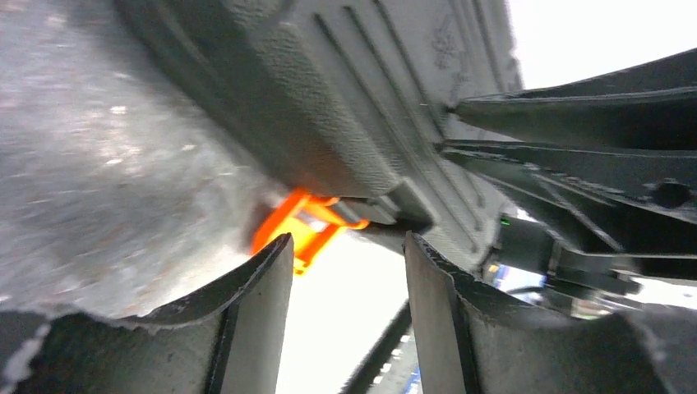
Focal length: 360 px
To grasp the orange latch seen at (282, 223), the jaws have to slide left.
